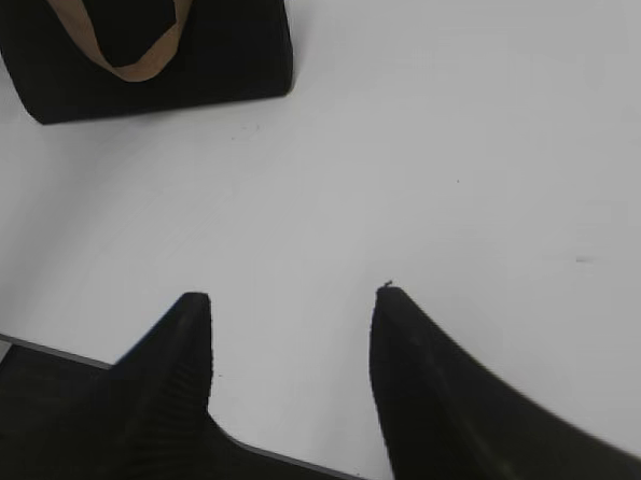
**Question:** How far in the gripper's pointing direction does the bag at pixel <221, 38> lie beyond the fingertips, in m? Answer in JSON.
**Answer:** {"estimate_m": 0.320}

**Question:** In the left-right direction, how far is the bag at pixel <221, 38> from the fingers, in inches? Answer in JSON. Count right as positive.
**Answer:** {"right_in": -1.9}

